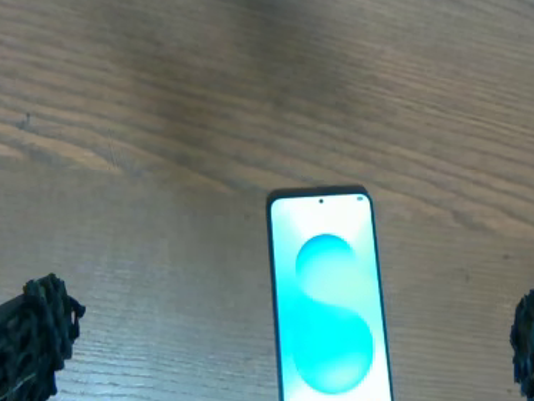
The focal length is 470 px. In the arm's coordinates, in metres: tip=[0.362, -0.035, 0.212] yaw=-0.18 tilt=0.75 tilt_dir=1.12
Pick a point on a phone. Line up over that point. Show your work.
Phone: pixel (326, 280)
Going straight down, the gripper lands at: (207, 286)
Gap right in the picture ≈ 0.077 m
Gap up in the picture ≈ 0.005 m
Picture right, in the arm's axes = (cos(yaw), sin(yaw)) = (cos(-0.18), sin(-0.18)) = (0.984, -0.179)
Picture up, in the arm's axes = (-sin(yaw), cos(yaw)) = (0.179, 0.984)
Move = gap right * picture right + gap up * picture up = 0.077 * (0.984, -0.179) + 0.005 * (0.179, 0.984) = (0.077, -0.009) m
Goal = tip + move = (0.362, -0.035) + (0.077, -0.009) = (0.439, -0.044) m
Distance to move = sqrt(0.077^2 + (-0.009)^2) = 0.078 m
Lined up before the move (within 0.02 m)? 0.078 >= 0.02, so no
